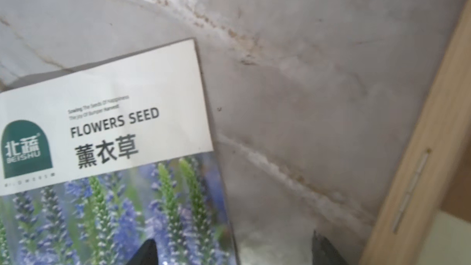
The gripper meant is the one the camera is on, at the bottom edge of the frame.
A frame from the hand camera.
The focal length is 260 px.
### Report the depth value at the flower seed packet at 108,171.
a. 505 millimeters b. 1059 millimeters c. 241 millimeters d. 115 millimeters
d. 115 millimeters

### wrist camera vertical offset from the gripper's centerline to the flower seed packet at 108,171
12 millimeters up.

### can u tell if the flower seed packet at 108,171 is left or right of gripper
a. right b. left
b. left

